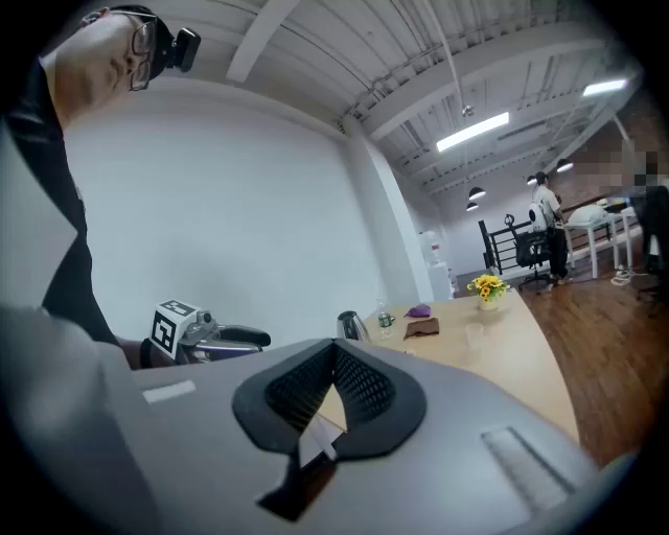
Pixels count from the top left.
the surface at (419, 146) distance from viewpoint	242 cm.
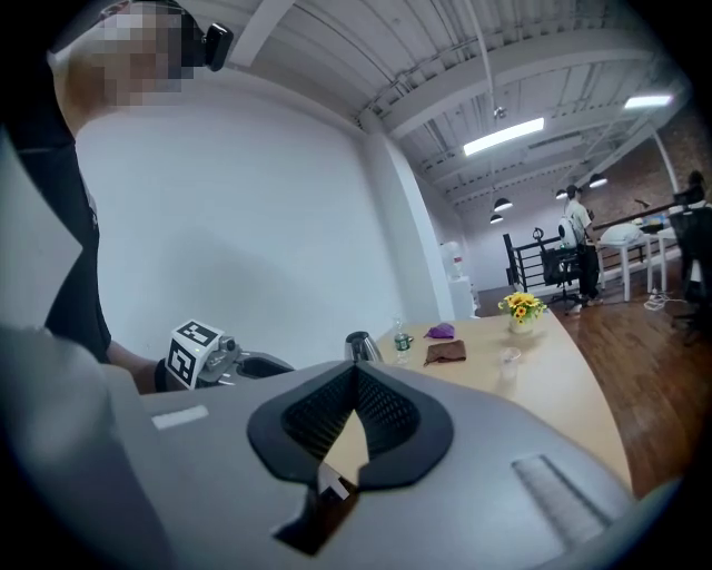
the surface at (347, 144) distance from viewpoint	134 cm.
